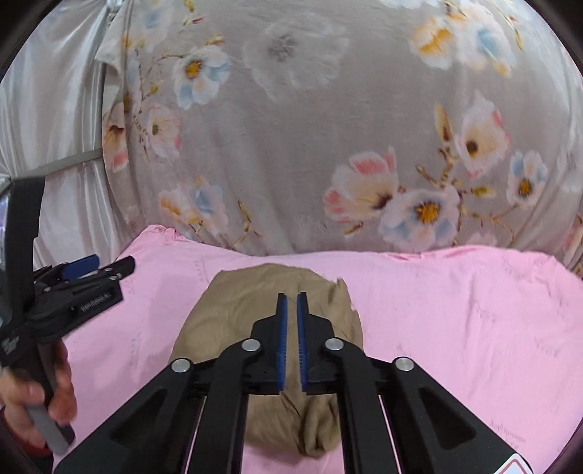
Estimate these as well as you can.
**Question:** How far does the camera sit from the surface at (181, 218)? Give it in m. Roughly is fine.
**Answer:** 0.66 m.

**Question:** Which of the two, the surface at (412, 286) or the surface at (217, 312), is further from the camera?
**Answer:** The surface at (412, 286).

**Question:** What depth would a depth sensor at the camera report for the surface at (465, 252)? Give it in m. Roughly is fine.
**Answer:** 0.47 m.

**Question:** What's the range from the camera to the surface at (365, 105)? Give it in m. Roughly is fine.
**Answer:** 0.36 m.

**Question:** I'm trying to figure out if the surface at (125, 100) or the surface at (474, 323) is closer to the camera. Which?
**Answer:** The surface at (474, 323).

